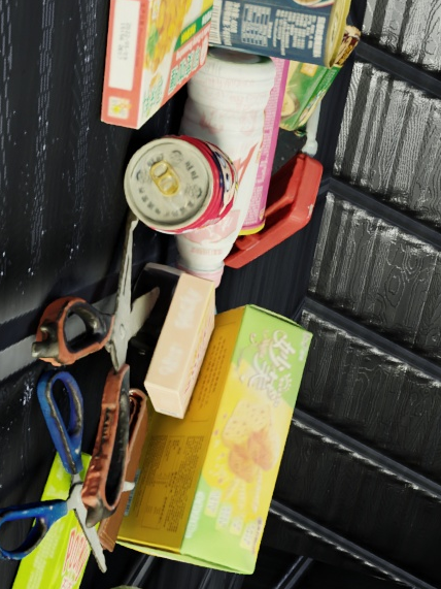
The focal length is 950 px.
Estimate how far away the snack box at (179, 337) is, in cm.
72.0
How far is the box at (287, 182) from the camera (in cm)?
100.2
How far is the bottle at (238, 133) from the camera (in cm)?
76.6
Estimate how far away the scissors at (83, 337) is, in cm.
61.0
